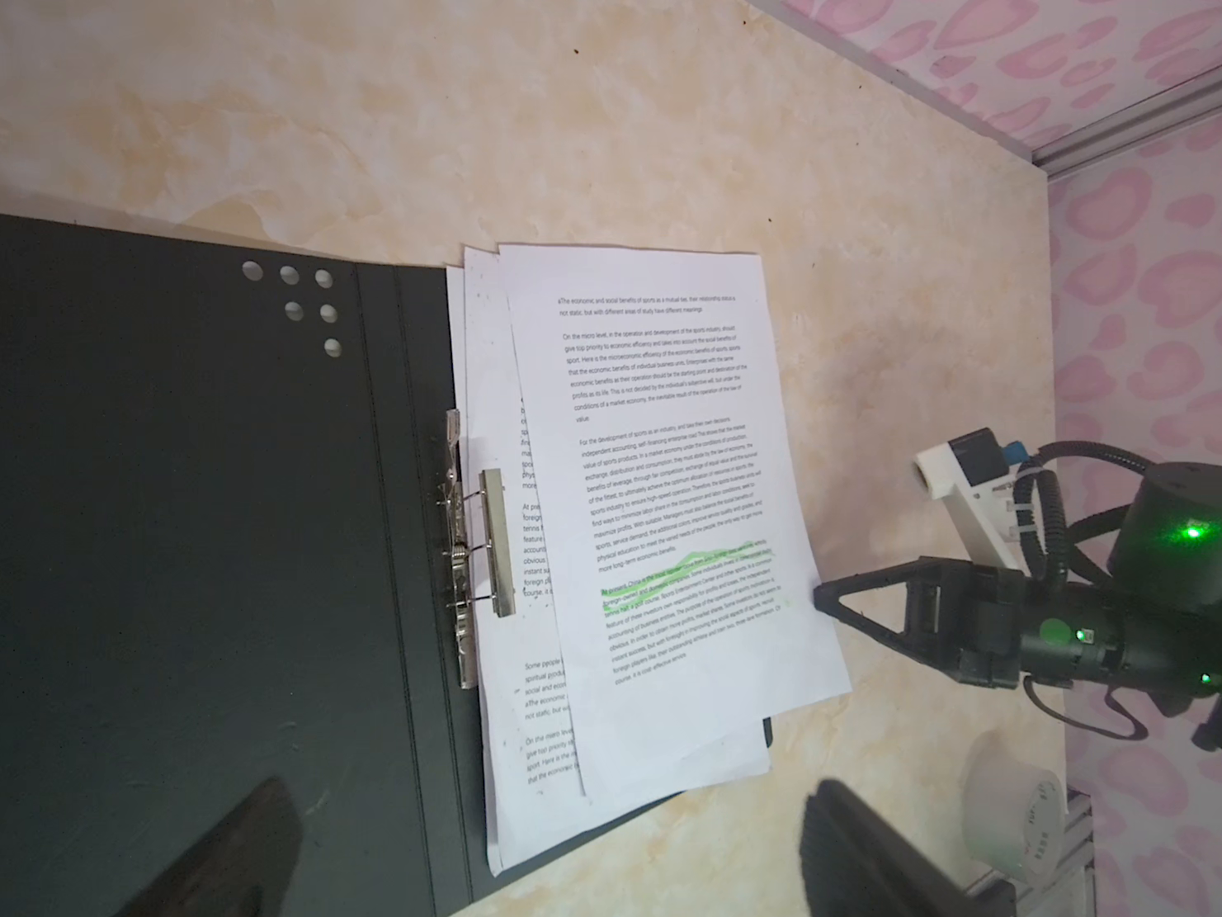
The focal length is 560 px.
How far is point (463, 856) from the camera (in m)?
0.286
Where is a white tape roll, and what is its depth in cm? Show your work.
Position in the image: (1009, 806)
Edges: (990, 865), (1037, 767)
Size in the image = √((1037 − 990)² + (865 − 767)²) = 109 px
Actual size ≈ 9.7 cm
Distance from the camera = focal length × actual size / size in the image = 560 × 9.7 / 109 = 49.8 cm
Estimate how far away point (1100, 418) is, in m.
0.664
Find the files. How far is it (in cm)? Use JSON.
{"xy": [676, 513], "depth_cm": 36.1}
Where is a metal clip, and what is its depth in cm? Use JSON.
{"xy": [496, 541], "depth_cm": 27.5}
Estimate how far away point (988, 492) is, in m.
0.353
